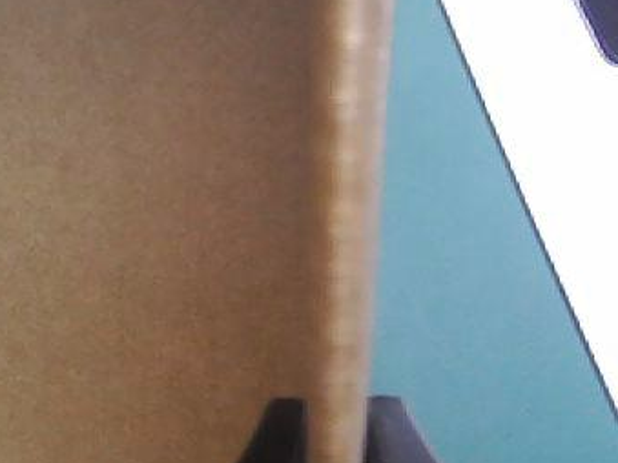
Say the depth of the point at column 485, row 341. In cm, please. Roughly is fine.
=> Roughly 38 cm
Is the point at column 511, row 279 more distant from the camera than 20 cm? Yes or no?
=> Yes
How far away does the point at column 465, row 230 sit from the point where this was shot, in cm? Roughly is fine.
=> Roughly 39 cm
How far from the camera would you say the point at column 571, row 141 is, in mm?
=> Roughly 391 mm
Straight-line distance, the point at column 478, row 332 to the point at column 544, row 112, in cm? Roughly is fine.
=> Roughly 10 cm
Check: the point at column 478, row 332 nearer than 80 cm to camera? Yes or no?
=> Yes
